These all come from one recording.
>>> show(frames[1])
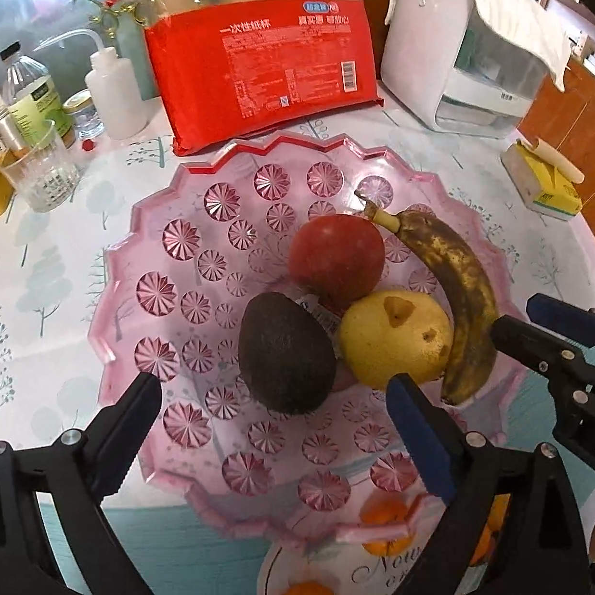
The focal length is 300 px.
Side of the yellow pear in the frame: right.
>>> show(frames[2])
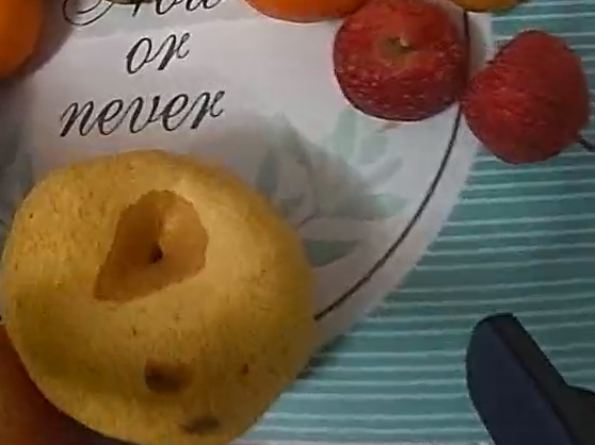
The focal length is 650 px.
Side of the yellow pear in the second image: left.
